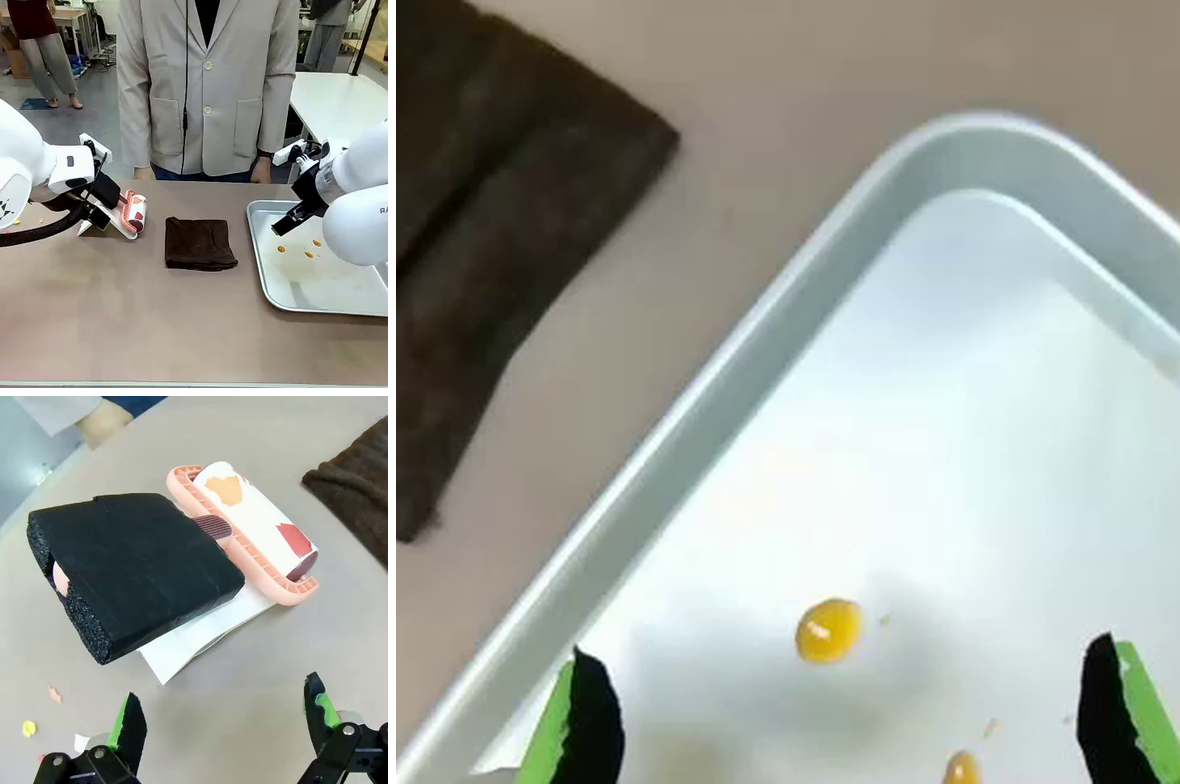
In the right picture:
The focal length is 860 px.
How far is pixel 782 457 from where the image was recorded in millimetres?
252

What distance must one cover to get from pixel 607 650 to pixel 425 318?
0.110 meters

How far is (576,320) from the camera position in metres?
0.256

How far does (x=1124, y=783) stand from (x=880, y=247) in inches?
7.56

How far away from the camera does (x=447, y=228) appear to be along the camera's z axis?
246 millimetres

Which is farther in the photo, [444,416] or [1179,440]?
[1179,440]

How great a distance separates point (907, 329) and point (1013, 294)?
3.8 centimetres

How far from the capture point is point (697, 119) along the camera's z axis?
10.75 inches

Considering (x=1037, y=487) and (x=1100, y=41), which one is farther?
(x=1100, y=41)

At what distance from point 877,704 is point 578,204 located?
17.4 centimetres

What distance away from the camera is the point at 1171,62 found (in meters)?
0.300

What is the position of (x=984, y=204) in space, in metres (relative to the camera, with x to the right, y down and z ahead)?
(0.064, -0.062, 0.274)

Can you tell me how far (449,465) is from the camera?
24.1cm

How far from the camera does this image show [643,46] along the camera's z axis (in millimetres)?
277

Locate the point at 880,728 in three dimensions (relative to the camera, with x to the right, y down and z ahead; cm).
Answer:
(2.7, 9.9, 24.0)

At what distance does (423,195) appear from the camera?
0.808 ft

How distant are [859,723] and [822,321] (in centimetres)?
12.0

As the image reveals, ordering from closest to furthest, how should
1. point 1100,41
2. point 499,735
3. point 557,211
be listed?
point 499,735 → point 557,211 → point 1100,41

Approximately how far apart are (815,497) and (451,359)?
0.374 ft

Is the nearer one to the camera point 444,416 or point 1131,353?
point 444,416

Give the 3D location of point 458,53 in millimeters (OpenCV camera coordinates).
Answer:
(-110, -113, 260)

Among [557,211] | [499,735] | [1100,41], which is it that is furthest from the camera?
[1100,41]

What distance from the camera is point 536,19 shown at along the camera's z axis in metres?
0.275
